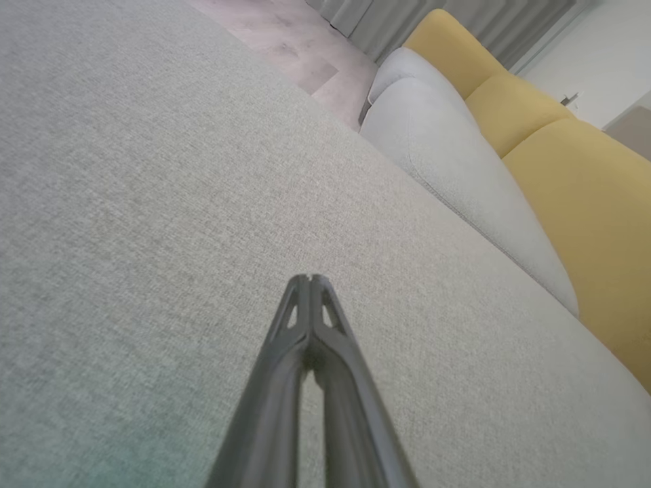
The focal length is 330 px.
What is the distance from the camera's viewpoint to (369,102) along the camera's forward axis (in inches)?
68.11

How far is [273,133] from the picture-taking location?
0.259m

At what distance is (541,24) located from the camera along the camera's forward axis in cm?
303.6

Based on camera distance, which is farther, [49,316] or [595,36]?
[595,36]

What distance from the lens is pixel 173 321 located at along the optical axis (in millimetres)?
128

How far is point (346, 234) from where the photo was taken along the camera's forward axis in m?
0.227

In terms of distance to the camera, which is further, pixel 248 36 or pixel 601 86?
pixel 601 86

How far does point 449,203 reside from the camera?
25.20 inches

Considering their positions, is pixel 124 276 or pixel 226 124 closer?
pixel 124 276

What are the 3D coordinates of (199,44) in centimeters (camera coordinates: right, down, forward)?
(-11.2, -17.9, 29.3)

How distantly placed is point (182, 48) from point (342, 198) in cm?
17.9

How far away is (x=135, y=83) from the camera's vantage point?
0.199 m

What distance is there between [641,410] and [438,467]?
43.7 cm

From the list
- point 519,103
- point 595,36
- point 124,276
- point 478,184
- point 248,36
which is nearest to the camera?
point 124,276

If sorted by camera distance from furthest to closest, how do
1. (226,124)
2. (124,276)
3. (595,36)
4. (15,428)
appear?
(595,36), (226,124), (124,276), (15,428)

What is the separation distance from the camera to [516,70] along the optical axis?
306.4 centimetres

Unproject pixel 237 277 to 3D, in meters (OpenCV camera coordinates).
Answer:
(-0.042, 0.016, 0.156)

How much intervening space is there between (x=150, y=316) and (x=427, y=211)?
29.8 centimetres

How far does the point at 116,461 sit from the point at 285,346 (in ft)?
0.249

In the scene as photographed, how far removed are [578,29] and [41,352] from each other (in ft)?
11.773

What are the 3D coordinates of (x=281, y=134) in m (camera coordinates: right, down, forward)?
(-0.035, -0.087, 0.265)

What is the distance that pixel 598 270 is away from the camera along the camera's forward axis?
2.767ft

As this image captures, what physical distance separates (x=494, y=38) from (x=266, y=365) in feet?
13.025
